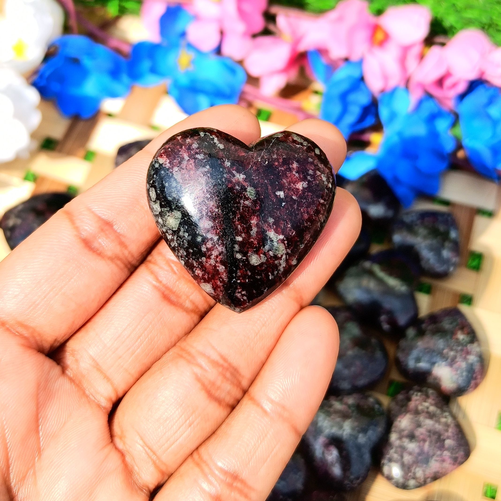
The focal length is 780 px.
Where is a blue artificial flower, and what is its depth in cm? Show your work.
Pixel: (408, 146)
Opposite edges: (391, 186), (431, 97)
Apparent size = √((431 − 391)² + (186 − 97)²) = 98 px
Physical size ≈ 3.5 cm
Depth = focal length × physical size ÷ apparent size = 780 × 3.5 ÷ 98 = 27.9 cm
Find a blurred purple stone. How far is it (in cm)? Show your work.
Pixel: (422, 439)
Opposite edges: (415, 487), (428, 388)
Apparent size = √((428 − 415)² + (487 − 388)²) = 100 px
Physical size ≈ 3.2 cm
Depth = focal length × physical size ÷ apparent size = 780 × 3.2 ÷ 100 = 25.0 cm
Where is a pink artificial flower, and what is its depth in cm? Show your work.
Pixel: (396, 47)
Opposite edges: (373, 92), (417, 5)
Apparent size = √((417 − 373)² + (92 − 5)²) = 97 px
Physical size ≈ 3.4 cm
Depth = focal length × physical size ÷ apparent size = 780 × 3.4 ÷ 97 = 27.3 cm
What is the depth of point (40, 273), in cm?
22.7
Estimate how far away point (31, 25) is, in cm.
29.0
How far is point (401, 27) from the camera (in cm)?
27.0
